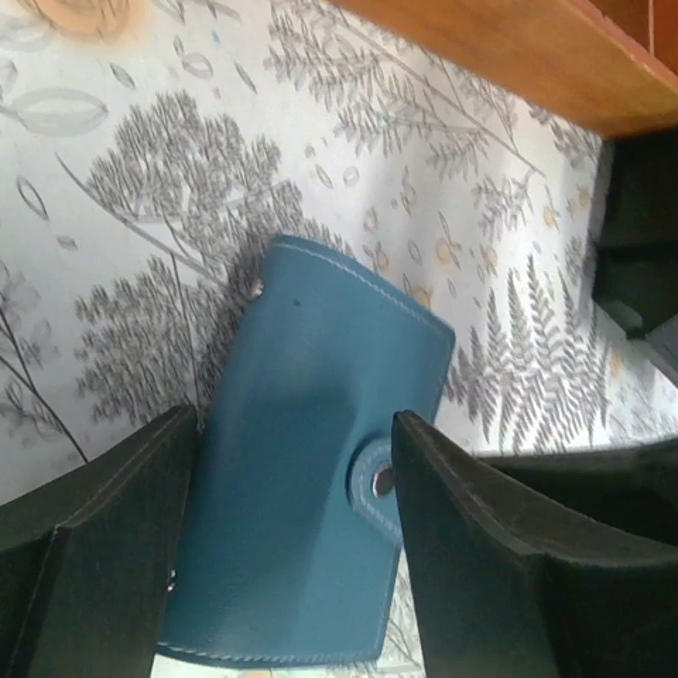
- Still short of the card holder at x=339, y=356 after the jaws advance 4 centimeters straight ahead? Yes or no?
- No
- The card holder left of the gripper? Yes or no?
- No
